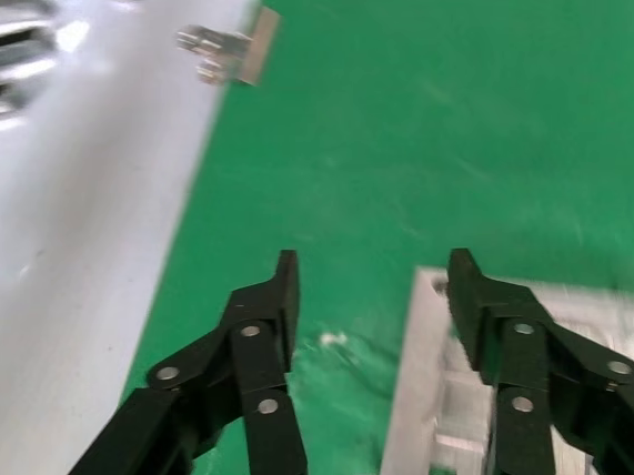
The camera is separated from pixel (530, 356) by 10.2 centimeters.
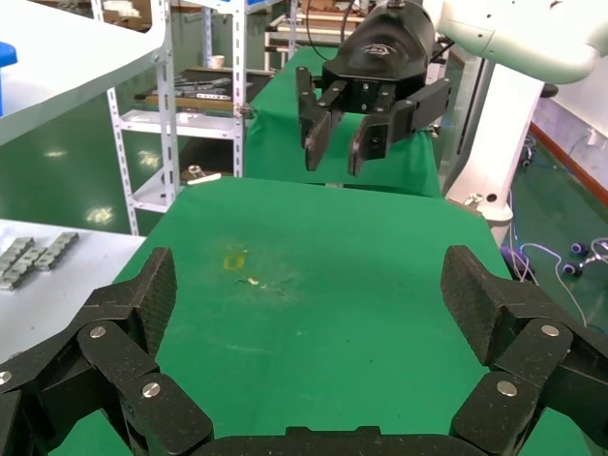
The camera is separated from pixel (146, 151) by 258.1 centimeters.
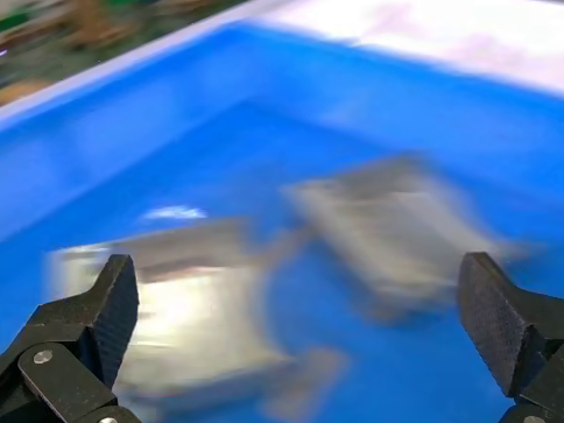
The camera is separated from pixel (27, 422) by 9.8 centimeters.
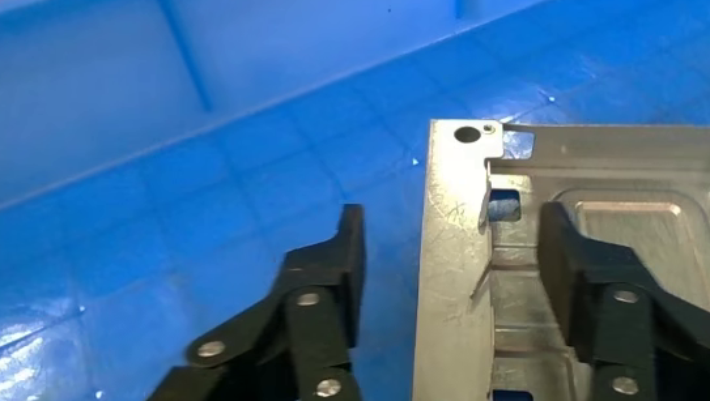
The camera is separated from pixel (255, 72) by 33.4 centimeters.
